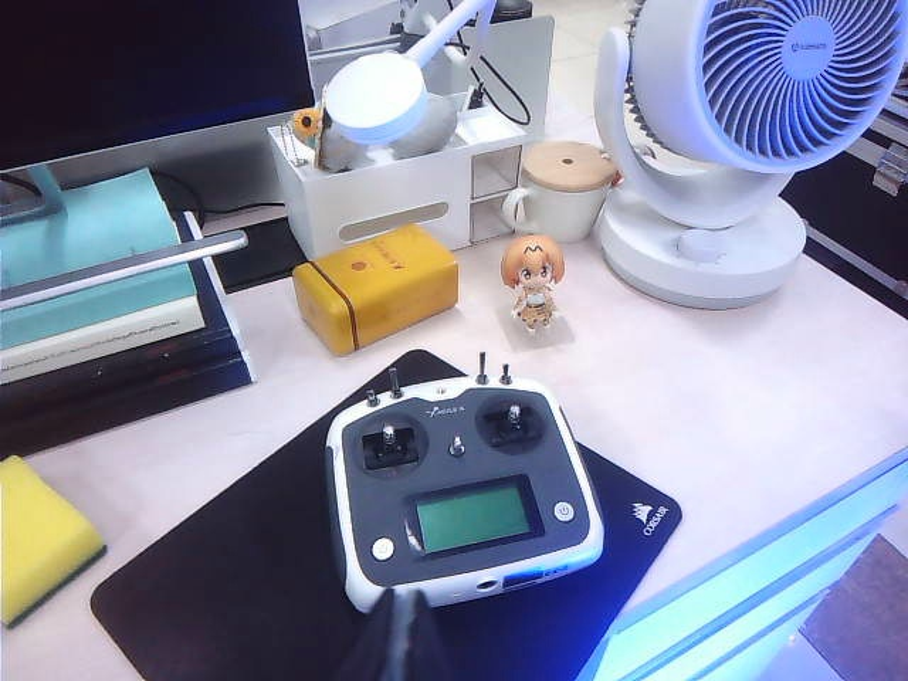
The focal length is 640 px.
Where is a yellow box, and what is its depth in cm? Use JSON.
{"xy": [371, 290], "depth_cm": 57.1}
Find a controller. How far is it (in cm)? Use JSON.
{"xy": [461, 495], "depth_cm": 42.3}
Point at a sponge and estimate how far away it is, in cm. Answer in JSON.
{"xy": [48, 538], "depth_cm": 41.9}
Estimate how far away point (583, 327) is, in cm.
62.7
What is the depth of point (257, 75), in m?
0.522
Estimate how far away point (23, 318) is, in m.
0.489
